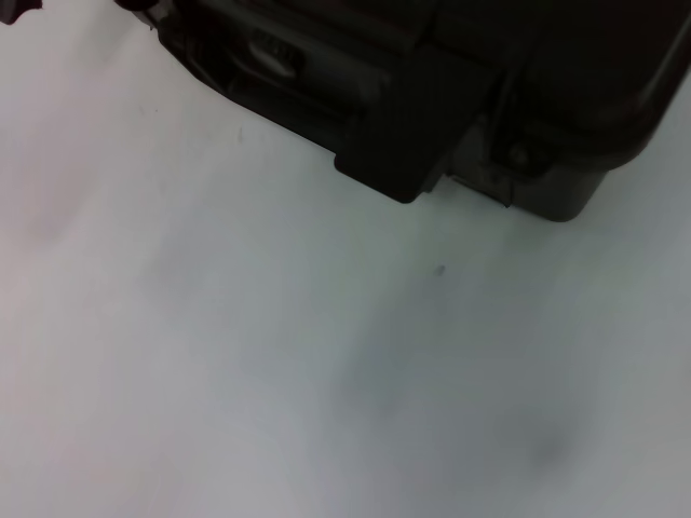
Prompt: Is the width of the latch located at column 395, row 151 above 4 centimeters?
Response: Nope

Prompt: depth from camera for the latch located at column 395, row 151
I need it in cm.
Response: 17.5 centimeters

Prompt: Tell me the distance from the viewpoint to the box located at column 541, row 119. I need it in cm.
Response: 19.2 centimeters

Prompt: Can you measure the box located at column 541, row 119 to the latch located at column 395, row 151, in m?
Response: 0.047 meters

